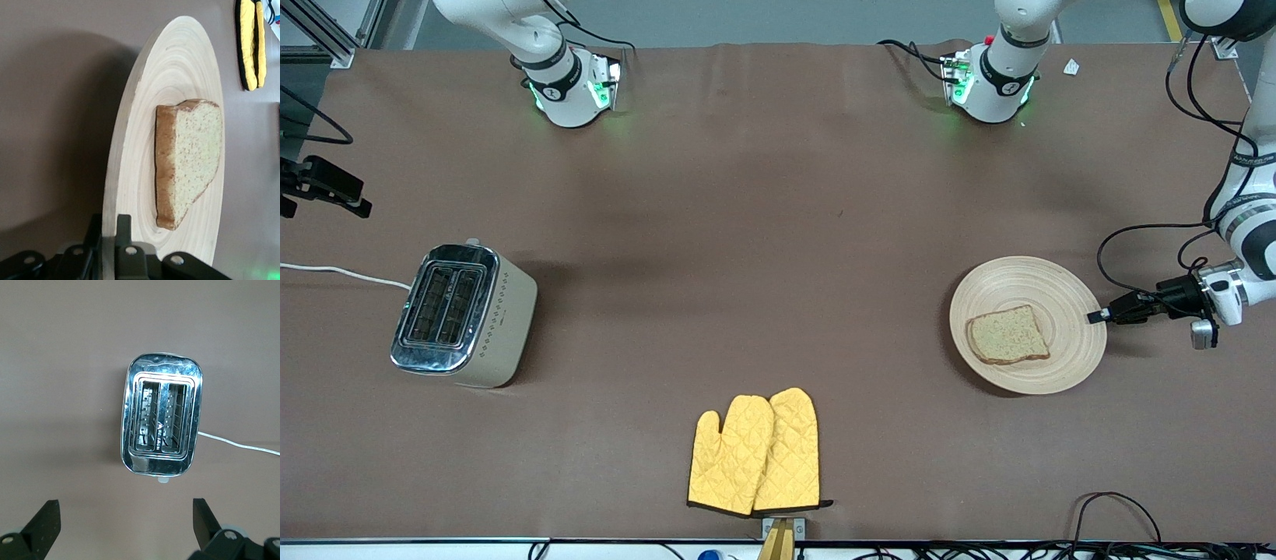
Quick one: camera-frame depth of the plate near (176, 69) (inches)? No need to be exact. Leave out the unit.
10
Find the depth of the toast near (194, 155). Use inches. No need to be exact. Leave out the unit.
11
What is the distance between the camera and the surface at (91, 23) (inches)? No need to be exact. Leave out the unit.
9
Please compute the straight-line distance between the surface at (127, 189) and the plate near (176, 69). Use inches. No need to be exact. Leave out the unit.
5
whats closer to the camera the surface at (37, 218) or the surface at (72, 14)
surface at (37, 218)
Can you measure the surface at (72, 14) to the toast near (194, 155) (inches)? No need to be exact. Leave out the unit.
7
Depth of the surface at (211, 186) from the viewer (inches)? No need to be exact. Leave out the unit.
14
